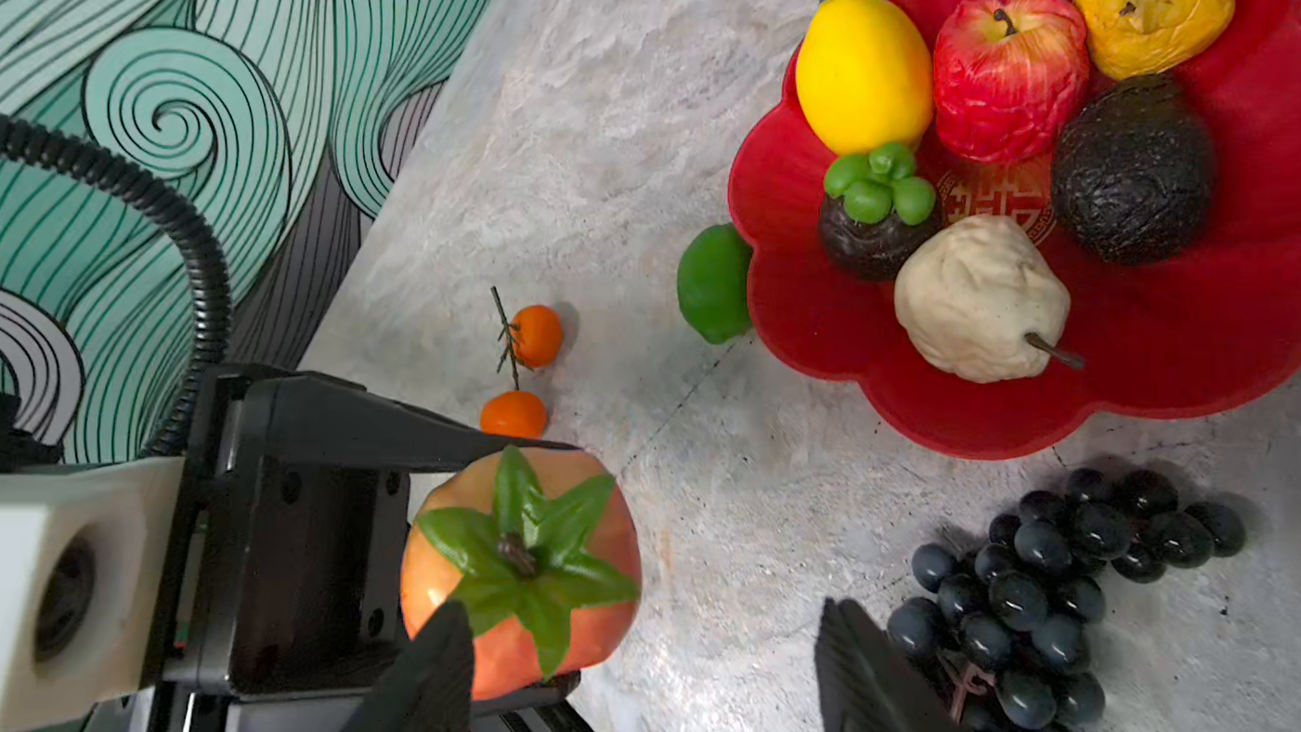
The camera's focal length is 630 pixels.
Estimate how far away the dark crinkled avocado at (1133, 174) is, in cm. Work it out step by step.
True span ≈ 6.6 cm
Opposite edges: (1087, 107), (1184, 247)
Span in the image = √((1184 − 1087)² + (247 − 107)²) = 170 px
Distance = focal length × true span / span in the image = 630 × 6.6 / 170 = 24.5 cm
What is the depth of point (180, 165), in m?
0.591
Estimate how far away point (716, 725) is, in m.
0.309
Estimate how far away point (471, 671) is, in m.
0.096
